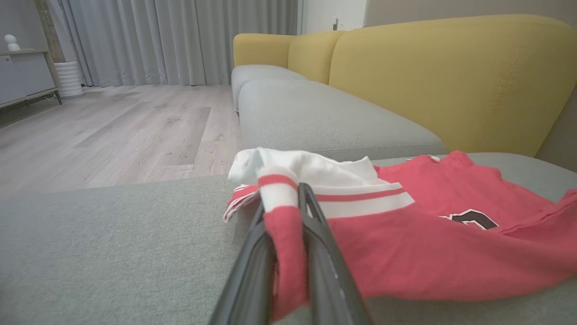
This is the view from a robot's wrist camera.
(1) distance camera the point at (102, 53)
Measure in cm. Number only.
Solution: 270.7
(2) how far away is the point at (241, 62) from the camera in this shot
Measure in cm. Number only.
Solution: 247.0
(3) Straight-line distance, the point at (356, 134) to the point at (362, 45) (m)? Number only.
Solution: 0.773
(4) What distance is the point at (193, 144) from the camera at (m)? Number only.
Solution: 1.333
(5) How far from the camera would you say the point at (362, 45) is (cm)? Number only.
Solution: 109.6
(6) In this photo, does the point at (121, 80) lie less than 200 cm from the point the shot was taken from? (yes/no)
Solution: no
